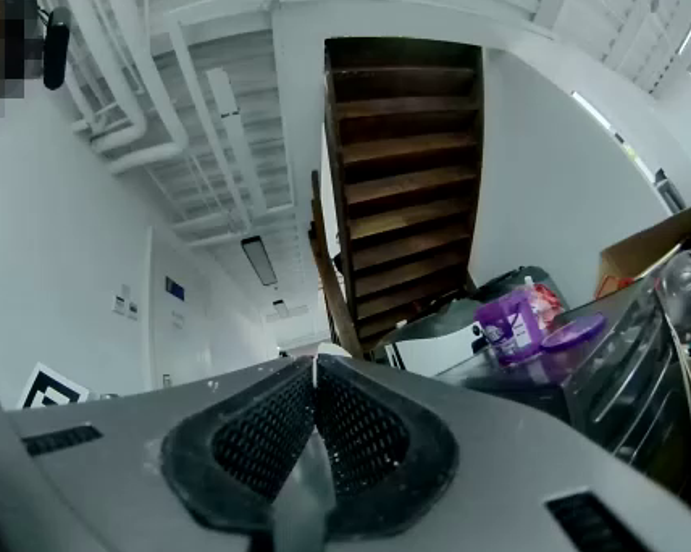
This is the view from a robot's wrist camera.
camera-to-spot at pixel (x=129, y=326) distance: 103 centimetres
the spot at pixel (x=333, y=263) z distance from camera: 250 centimetres
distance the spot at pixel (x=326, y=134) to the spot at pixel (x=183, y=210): 143 centimetres
